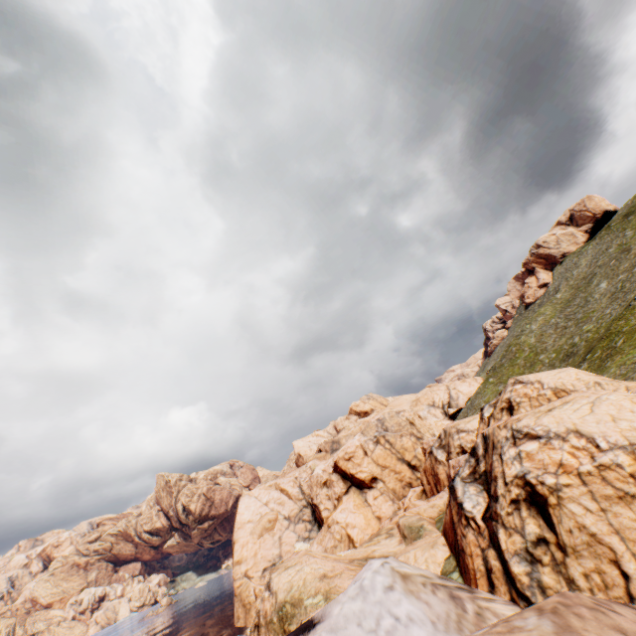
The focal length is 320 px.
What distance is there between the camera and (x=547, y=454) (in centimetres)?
1356

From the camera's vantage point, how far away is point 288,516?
6775 centimetres

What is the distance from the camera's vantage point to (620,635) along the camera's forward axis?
2801 millimetres

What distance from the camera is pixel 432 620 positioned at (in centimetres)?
538

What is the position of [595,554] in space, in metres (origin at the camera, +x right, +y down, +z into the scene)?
(9.70, 8.25, 11.11)

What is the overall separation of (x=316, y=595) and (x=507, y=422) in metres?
19.9

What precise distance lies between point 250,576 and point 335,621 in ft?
232

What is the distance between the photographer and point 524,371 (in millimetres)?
64375

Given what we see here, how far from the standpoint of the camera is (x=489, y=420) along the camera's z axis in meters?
29.6

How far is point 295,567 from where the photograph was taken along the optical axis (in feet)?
90.3

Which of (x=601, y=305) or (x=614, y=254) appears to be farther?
(x=614, y=254)

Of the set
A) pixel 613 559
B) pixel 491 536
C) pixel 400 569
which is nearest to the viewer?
pixel 400 569

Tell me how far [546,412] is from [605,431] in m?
2.93

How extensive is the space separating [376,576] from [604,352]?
47.6 meters

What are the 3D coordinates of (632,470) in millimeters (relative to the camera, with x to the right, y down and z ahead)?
(10996, 5333, 11117)

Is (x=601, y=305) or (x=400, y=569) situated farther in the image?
(x=601, y=305)

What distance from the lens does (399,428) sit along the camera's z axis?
220 ft

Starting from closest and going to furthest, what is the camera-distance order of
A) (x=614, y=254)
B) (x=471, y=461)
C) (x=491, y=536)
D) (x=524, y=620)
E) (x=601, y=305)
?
(x=524, y=620) → (x=491, y=536) → (x=471, y=461) → (x=601, y=305) → (x=614, y=254)

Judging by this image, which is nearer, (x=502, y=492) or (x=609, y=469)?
(x=609, y=469)

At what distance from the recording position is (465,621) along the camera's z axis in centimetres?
547

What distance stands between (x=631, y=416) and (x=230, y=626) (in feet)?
232

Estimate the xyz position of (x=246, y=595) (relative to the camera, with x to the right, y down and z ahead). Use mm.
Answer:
(-12212, 47739, 54656)

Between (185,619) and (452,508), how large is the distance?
9114 cm
